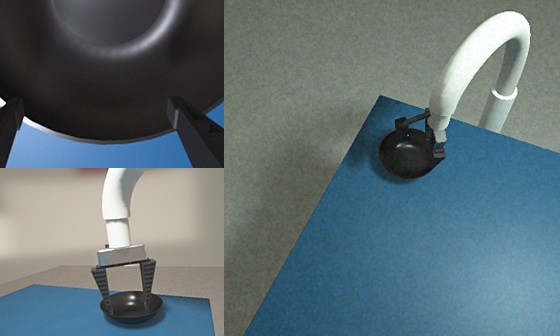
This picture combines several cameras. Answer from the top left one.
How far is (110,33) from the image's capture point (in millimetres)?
192

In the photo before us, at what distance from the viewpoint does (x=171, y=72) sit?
196 mm

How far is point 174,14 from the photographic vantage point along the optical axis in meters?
0.192

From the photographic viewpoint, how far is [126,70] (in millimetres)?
199

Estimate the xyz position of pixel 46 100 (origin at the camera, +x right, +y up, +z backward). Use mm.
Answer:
(-42, -10, -178)

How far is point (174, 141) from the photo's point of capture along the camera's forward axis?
0.801 ft

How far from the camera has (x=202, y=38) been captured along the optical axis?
0.619 ft

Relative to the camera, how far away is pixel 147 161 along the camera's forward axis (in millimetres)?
249

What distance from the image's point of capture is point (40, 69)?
0.181 metres

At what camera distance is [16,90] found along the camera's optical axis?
0.548 ft
